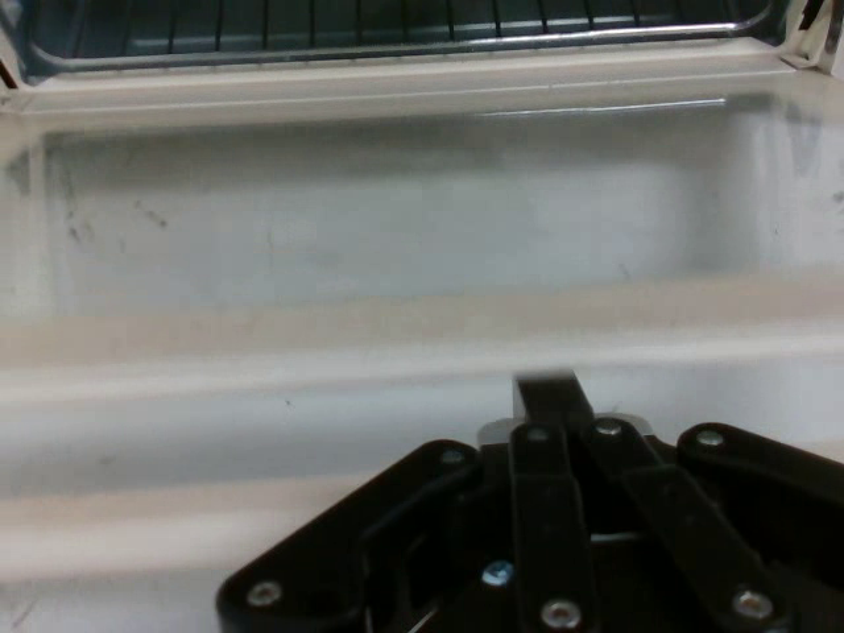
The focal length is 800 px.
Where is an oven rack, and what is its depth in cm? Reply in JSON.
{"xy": [396, 27], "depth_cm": 46.4}
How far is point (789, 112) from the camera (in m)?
0.444
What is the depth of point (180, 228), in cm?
41.5
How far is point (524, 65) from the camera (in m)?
0.400
